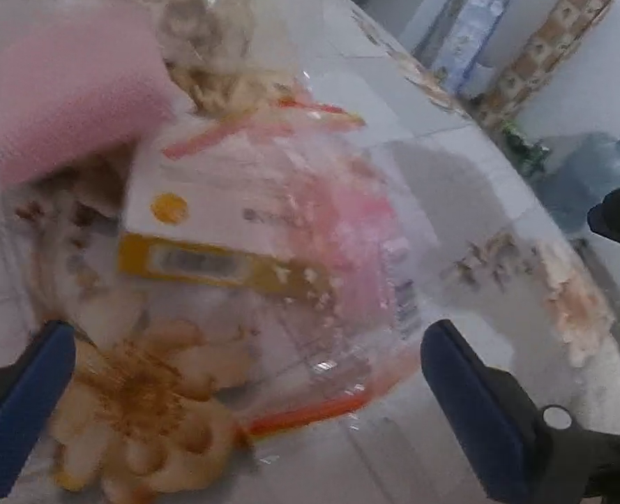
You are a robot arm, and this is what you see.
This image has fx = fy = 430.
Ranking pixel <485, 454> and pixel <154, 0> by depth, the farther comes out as pixel <154, 0>.
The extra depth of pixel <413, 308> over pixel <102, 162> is 0.04m.
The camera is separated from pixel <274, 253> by 0.15m.
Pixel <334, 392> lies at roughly 0.16m from the camera.
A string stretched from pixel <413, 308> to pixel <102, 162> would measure 0.16m.
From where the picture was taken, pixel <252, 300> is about 0.17m away.
